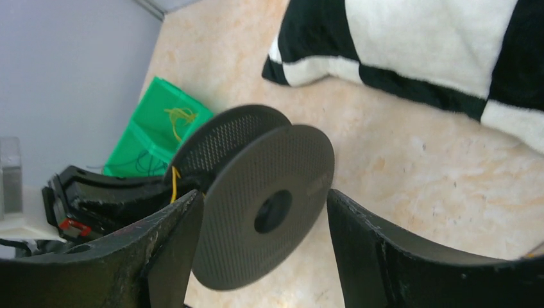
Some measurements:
- How far is the black perforated spool at [284, 163] laterally from where the fingertips are? Report lengths in millimeters. Answer in a sentence.
- Lining my fingers up with the black perforated spool at [284, 163] takes a sideways move of 16 mm right.
- Is the pillow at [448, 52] on the left or right of the gripper as seen in the photo? Answer in a sentence.
- Aligning the TCP with the pillow requires a shift to the right.
- Estimate how much forward motion is left before the fingertips draw level with the pillow. Report lengths in millimeters. Answer in a sentence.
- In the gripper's forward direction, the gap from the tips to the pillow measures 149 mm.
- What's the approach distance from the fingertips to the black perforated spool at [284, 163]? Report lengths in millimeters. Answer in a sentence.
- Along the gripper's pointing direction, the black perforated spool at [284, 163] lies ahead of the fingertips by 82 mm.
